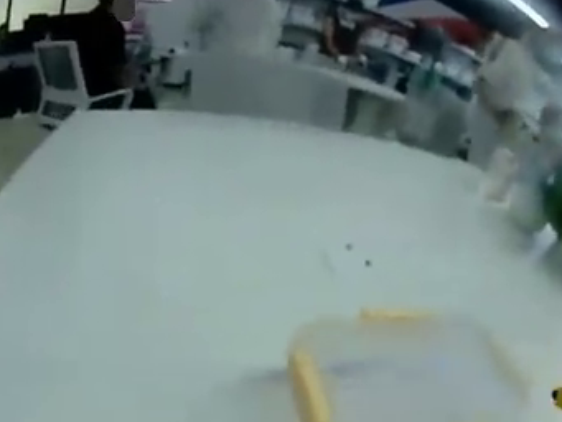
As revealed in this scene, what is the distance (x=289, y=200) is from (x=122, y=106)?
5.501 feet

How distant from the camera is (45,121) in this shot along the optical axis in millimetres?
1691

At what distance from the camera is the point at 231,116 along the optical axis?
0.892 meters

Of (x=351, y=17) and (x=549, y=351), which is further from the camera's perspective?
(x=351, y=17)

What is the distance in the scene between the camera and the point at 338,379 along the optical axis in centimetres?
25.8

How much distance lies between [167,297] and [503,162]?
872 millimetres

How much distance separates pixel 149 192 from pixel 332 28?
3993mm

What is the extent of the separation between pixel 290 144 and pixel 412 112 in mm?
2654

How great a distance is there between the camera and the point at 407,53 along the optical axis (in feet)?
13.403

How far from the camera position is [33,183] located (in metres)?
0.437

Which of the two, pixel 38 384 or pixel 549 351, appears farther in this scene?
pixel 549 351

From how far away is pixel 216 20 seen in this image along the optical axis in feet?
6.077

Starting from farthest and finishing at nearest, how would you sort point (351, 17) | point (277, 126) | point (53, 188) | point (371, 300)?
point (351, 17), point (277, 126), point (53, 188), point (371, 300)

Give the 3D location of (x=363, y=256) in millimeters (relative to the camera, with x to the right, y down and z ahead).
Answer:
(103, 55, 428)

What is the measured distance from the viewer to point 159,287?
0.311m

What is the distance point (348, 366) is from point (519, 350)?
0.244m

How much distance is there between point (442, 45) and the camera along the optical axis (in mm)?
3810

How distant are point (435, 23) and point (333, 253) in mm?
4913

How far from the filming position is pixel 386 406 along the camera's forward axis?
0.242 metres

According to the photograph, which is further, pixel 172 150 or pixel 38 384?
pixel 172 150

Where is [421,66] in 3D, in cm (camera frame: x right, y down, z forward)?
(172.7, -192.7, 398.4)

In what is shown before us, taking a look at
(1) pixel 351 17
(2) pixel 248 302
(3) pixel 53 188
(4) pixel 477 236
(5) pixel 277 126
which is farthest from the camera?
(1) pixel 351 17

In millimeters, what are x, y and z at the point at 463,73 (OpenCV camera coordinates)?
(2456, -2040, 4145)
